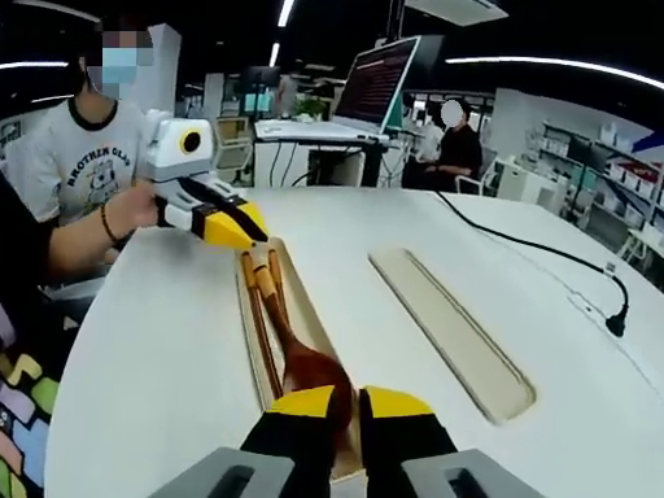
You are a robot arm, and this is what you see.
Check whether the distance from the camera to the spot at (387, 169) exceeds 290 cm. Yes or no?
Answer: no
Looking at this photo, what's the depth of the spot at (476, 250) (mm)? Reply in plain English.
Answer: Relative to the camera, the spot at (476, 250) sits at a depth of 370 mm.
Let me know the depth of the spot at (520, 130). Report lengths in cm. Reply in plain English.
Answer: The distance from the camera to the spot at (520, 130) is 400.9 cm.
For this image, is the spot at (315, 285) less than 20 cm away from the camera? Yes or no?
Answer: no
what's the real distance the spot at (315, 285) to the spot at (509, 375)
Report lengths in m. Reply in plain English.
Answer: The spot at (315, 285) and the spot at (509, 375) are 0.193 m apart.
